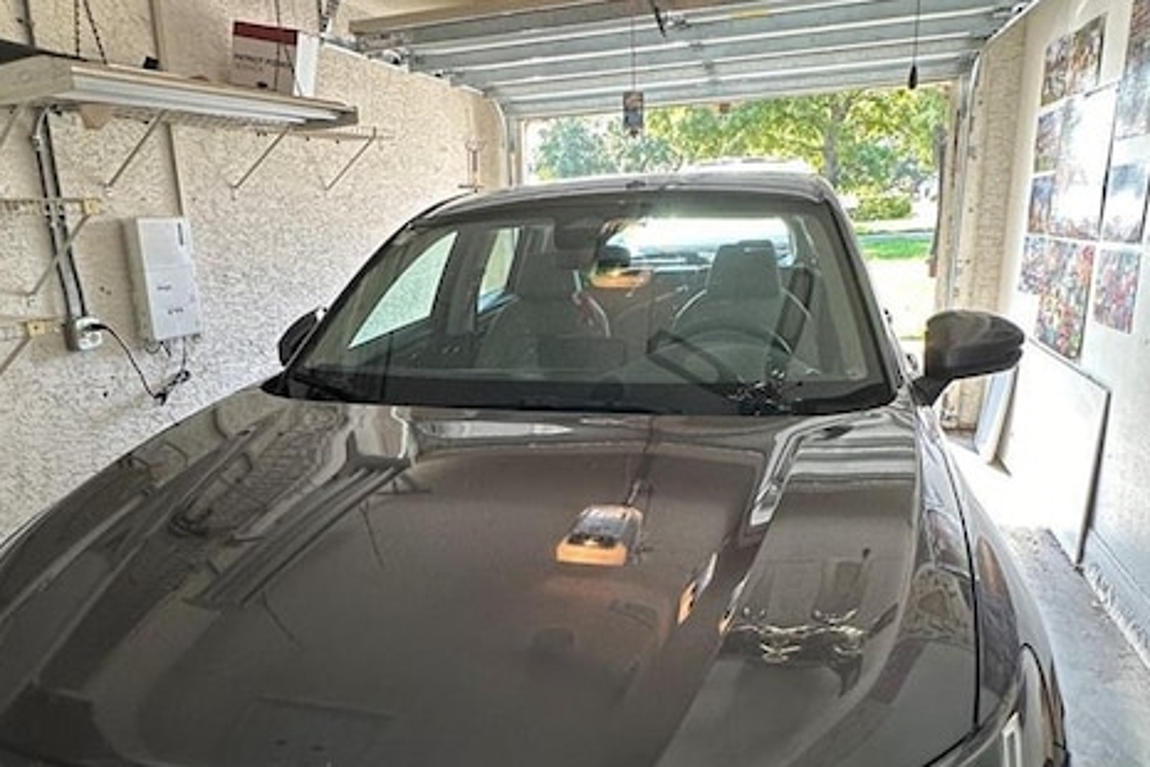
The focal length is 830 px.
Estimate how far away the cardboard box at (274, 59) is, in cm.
299.4
